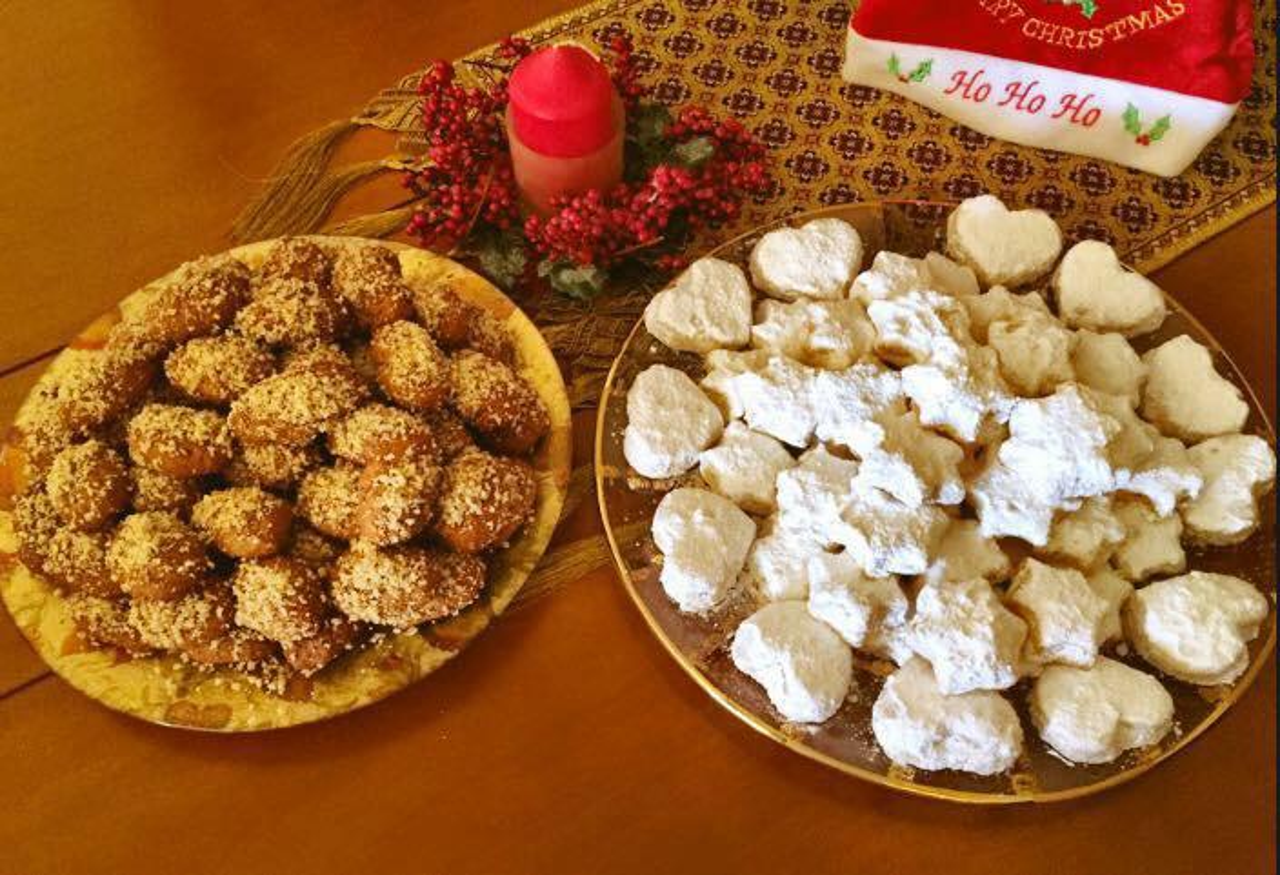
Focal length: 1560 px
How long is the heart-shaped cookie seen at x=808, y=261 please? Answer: 2.4 inches
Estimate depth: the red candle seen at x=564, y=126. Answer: 34.4 inches
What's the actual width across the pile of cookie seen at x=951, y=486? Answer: 13.6 inches
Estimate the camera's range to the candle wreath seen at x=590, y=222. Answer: 35.0 inches
